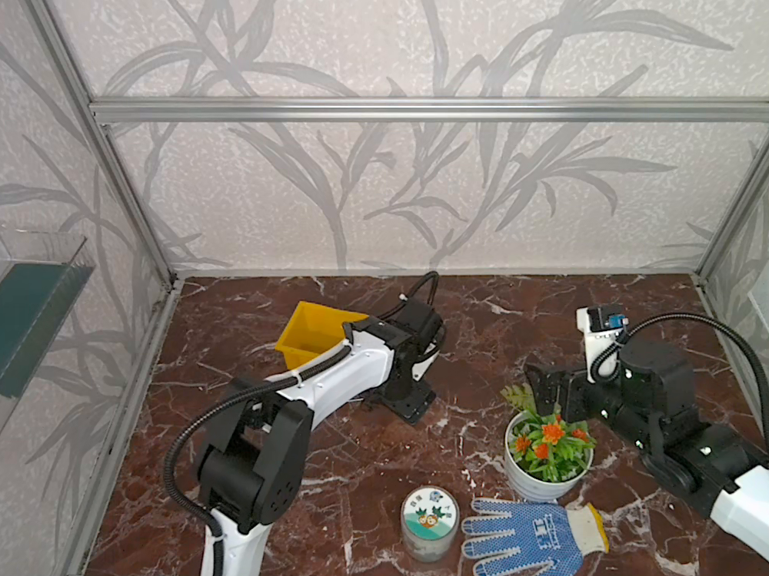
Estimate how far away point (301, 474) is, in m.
0.572
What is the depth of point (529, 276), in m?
1.238
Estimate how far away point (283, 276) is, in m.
1.244
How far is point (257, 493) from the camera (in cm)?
53.3
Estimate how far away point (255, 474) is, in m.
0.539
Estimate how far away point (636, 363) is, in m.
0.575
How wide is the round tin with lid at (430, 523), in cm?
8.4
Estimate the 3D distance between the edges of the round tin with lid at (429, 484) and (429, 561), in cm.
11.0
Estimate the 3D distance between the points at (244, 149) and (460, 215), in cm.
44.0
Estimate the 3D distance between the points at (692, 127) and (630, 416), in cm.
66.0
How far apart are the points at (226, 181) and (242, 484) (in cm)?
73.3
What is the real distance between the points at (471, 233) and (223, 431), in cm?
78.5
